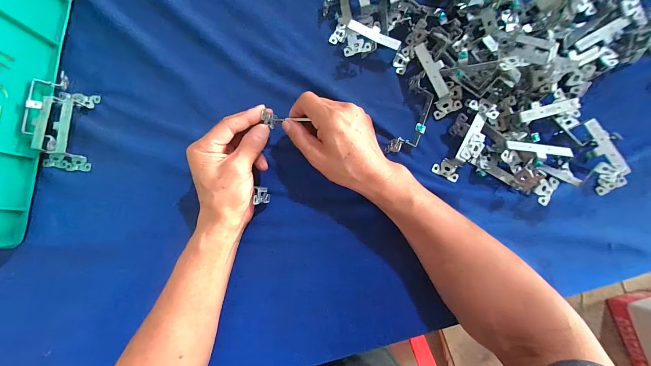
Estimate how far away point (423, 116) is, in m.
0.328
